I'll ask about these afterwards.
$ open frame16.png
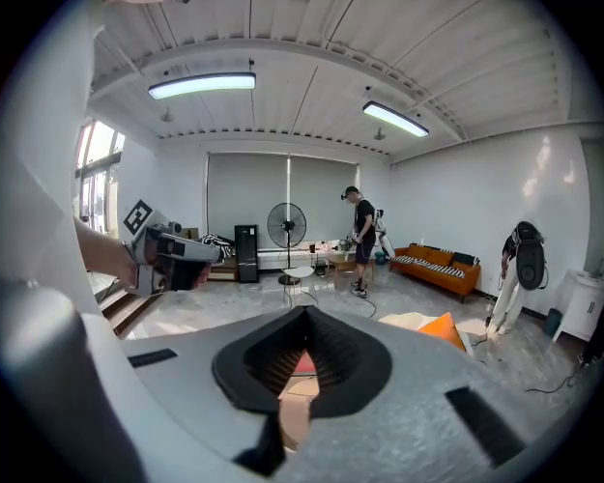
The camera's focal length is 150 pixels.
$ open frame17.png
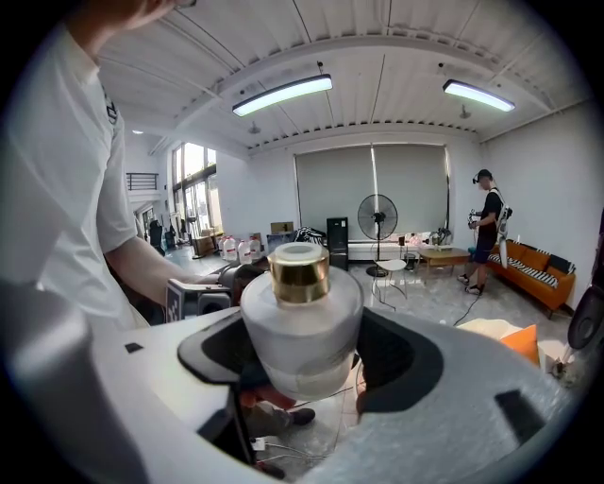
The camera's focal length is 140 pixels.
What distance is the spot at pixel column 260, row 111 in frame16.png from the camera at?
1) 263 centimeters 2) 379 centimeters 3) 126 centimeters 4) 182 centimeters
4
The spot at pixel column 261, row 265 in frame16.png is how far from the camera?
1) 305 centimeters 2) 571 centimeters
1
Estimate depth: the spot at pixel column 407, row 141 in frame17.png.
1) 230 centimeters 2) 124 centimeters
1
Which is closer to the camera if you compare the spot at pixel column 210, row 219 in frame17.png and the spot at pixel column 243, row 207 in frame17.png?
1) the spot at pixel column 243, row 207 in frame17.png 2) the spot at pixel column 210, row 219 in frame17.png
1
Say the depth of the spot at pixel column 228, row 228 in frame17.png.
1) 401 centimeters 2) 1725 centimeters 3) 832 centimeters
1
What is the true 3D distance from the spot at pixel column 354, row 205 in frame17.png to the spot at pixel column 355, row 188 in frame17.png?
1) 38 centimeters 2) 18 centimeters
1
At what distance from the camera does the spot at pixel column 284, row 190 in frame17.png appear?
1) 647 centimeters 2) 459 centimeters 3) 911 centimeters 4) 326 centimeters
4
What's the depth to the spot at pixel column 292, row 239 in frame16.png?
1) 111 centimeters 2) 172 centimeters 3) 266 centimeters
3
